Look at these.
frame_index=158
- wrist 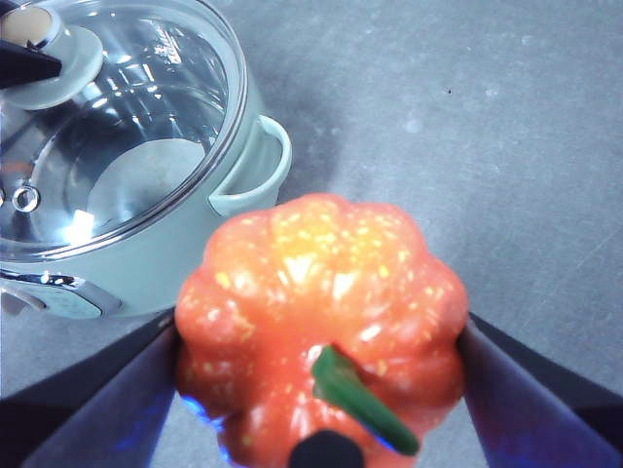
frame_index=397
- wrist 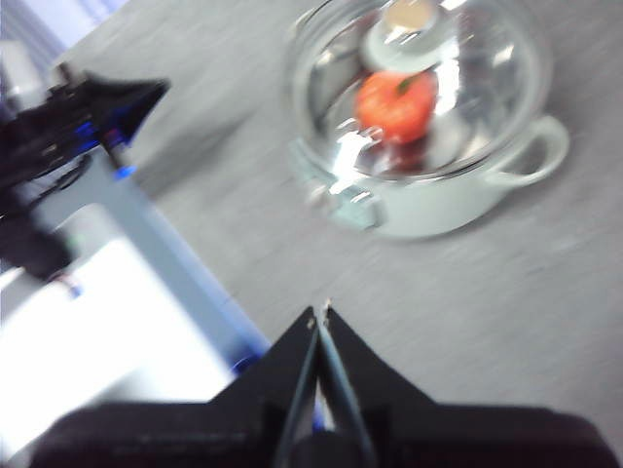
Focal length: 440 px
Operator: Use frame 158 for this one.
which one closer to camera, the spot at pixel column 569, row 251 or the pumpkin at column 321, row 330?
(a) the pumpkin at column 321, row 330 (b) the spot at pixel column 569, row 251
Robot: a
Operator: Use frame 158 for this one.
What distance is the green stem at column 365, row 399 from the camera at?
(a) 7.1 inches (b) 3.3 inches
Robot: b
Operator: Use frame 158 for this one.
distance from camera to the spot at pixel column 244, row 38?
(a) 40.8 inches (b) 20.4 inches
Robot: b
